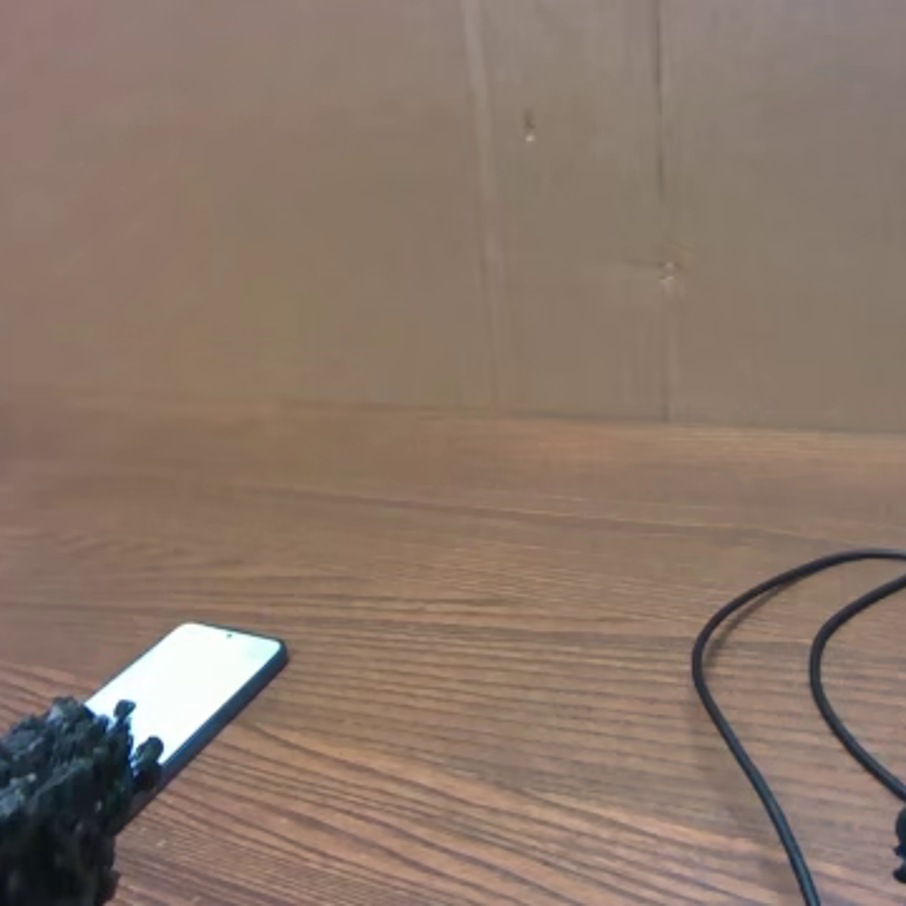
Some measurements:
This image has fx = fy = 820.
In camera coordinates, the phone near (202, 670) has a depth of forty-two centimetres.
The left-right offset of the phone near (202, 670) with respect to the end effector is seventeen centimetres left.
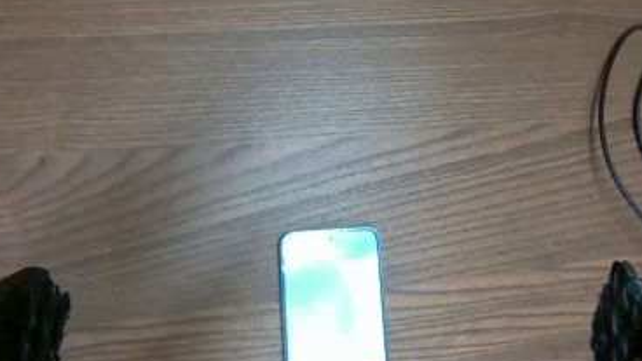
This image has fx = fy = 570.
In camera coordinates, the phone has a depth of forty-two centimetres.
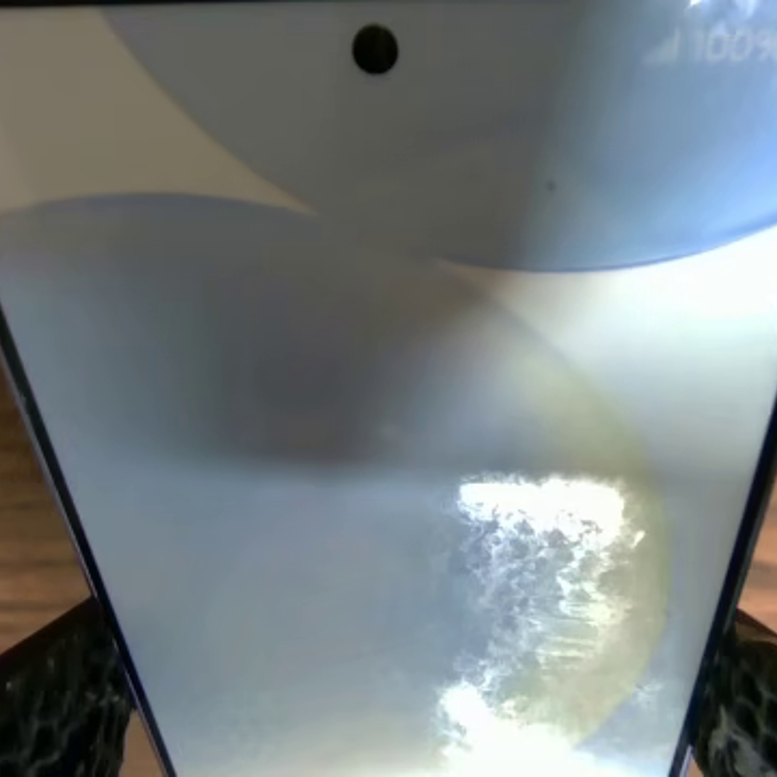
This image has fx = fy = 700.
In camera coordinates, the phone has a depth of six centimetres.
